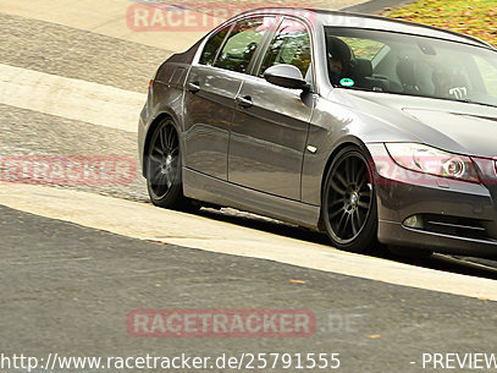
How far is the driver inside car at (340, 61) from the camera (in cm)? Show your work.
Endpoints: (334, 37), (339, 85)
Physical size: about 32.3 cm
Size in pixels = sqrt((339 - 334)^2 + (85 - 37)^2) = 48 px
Focal length: about 2700 px
Depth = focal length * physical size / size in pixels = 2700 * 32.3 / 48 = 1816.9 cm
